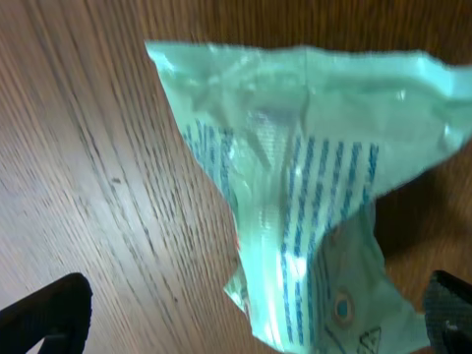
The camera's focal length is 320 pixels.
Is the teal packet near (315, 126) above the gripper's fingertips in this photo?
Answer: yes
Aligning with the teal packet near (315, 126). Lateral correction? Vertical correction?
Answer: right: 1.1 cm; up: 5.2 cm
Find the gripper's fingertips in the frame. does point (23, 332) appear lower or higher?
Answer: lower
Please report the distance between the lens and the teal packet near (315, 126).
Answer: 6.9 cm
